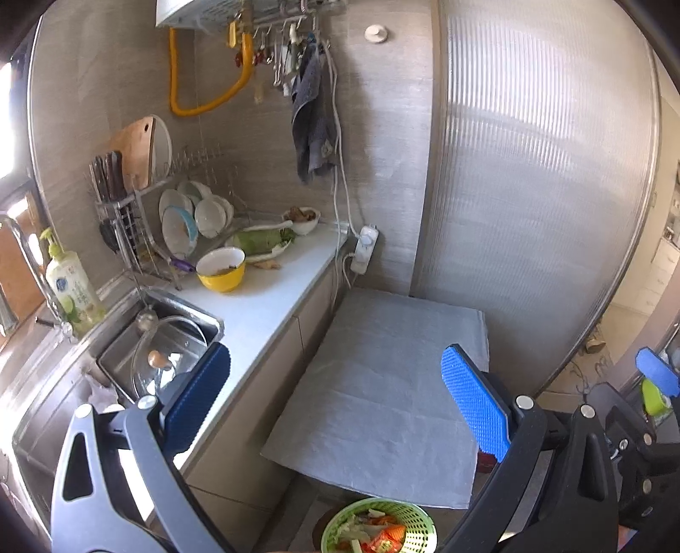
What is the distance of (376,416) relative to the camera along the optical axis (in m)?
0.487

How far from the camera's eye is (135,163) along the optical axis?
0.424 m

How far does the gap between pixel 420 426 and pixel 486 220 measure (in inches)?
21.55

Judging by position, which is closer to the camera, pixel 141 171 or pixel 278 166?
pixel 141 171

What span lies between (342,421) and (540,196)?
738 millimetres

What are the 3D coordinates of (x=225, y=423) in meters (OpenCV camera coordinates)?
(-0.190, 0.252, 0.377)

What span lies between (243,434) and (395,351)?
0.410m

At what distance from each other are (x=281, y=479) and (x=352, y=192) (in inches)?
39.20

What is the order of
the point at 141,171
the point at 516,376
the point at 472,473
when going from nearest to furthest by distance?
1. the point at 472,473
2. the point at 141,171
3. the point at 516,376

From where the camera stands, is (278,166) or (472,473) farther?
(278,166)

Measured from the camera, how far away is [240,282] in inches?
24.21

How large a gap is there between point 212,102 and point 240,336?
2.283ft

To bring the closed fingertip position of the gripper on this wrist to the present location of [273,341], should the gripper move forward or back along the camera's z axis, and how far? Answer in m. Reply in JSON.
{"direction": "forward", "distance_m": 0.359}

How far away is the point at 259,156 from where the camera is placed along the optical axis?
0.768m

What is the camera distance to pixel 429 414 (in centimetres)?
47.9

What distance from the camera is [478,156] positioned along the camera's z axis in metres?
0.537

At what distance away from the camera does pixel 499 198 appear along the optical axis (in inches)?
22.49

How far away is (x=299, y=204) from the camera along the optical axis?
0.822 m

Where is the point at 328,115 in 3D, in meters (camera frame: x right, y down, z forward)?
(-0.017, -0.414, 0.579)

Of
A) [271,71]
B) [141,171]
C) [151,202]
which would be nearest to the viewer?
[141,171]

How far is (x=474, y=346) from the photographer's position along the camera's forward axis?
621 millimetres

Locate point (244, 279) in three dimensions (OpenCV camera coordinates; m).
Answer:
(-0.224, 0.004, 0.625)

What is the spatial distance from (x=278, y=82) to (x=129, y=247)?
0.533 meters

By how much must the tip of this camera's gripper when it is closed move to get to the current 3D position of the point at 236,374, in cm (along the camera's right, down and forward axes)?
(-17.1, 13.2, 28.0)

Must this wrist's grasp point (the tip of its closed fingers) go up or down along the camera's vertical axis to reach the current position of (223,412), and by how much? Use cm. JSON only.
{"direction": "down", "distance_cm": 18.9}

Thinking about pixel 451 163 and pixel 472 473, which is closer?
pixel 472 473

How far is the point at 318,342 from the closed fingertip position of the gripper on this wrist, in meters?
0.669
